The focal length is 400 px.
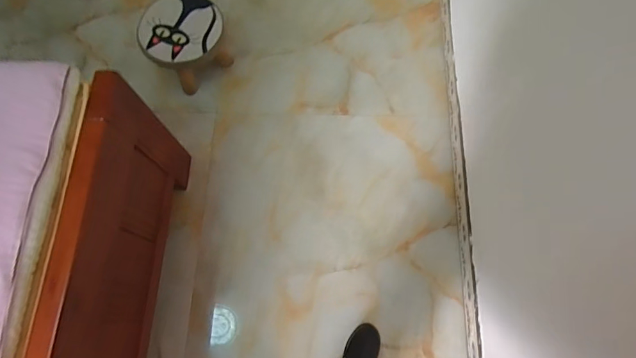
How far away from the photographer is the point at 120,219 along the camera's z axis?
2.853ft

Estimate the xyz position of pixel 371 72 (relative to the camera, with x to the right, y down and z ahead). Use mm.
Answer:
(182, -363, 1365)

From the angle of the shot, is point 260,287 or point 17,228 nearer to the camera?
point 17,228

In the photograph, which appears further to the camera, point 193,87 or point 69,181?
point 193,87

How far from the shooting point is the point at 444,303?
1.123 meters

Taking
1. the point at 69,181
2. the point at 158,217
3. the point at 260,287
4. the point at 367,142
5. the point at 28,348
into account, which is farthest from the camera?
the point at 367,142

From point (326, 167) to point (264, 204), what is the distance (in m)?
0.231

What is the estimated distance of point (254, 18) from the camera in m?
1.472

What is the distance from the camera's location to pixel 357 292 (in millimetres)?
1154

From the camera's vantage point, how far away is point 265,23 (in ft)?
4.773

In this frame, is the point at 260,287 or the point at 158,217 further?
the point at 260,287

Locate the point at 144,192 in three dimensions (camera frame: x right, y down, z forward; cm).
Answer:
(-43.5, 3.5, 99.6)

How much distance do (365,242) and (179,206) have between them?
57.7cm

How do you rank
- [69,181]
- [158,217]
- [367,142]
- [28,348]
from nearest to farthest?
[28,348]
[69,181]
[158,217]
[367,142]

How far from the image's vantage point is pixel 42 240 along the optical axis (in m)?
0.722

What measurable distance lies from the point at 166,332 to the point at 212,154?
54.8cm

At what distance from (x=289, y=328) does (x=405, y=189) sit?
543mm

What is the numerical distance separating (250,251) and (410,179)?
54.3cm

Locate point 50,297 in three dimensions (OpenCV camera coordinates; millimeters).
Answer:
(-471, 209, 699)

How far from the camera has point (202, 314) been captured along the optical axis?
1.128 metres

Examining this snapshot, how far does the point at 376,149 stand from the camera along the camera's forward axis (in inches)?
50.54

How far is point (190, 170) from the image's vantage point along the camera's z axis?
126.9 cm

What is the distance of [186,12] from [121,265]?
2.728 ft
